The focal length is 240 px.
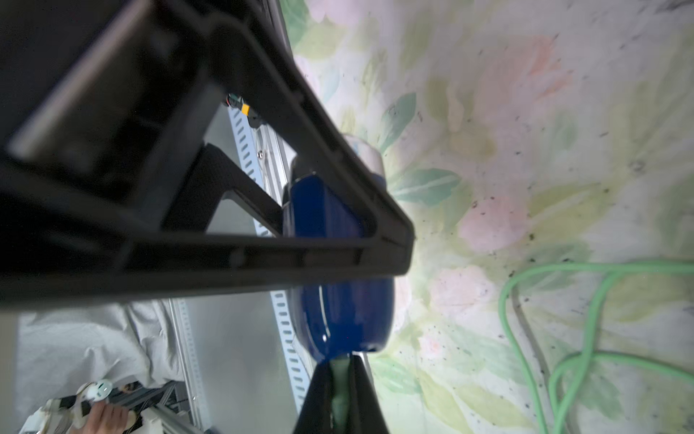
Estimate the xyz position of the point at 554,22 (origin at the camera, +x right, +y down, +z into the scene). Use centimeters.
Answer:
(11.2, -9.9, 12.7)

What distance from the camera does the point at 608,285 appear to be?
0.412ft

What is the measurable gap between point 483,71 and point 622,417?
194mm

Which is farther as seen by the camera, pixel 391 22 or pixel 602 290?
pixel 391 22

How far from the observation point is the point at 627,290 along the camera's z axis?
12.2 cm

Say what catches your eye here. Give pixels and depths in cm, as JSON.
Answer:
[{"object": "green plug", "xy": [338, 386], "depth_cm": 7.8}]

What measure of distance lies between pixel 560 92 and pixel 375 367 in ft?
0.75

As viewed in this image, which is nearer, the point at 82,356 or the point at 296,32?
the point at 296,32

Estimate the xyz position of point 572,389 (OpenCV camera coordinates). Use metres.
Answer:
(0.134, 0.087, 0.140)

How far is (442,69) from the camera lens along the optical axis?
162mm

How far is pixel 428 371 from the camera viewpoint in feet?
0.64

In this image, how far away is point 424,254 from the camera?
18.5 centimetres

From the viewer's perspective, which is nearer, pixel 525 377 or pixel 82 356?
pixel 525 377

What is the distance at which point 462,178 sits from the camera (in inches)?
6.41

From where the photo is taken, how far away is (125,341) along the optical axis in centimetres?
67.5

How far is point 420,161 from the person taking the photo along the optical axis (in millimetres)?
179

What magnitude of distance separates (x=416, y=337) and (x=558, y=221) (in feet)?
0.40

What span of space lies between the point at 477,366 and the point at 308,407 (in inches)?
6.09
